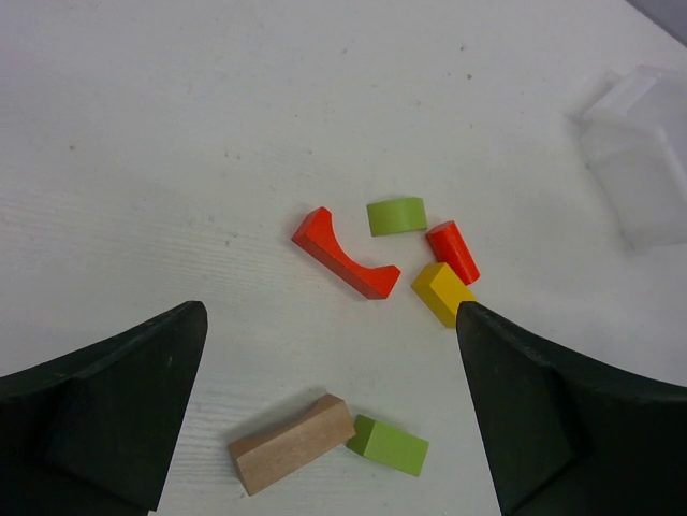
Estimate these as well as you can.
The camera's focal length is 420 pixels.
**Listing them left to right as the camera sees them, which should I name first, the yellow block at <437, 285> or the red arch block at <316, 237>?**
the red arch block

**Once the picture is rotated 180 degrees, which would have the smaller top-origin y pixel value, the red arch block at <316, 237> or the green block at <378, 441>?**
the green block

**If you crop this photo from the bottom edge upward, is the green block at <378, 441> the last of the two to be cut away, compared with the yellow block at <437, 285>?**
no

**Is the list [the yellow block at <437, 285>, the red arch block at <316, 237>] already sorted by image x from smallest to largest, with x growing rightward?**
no

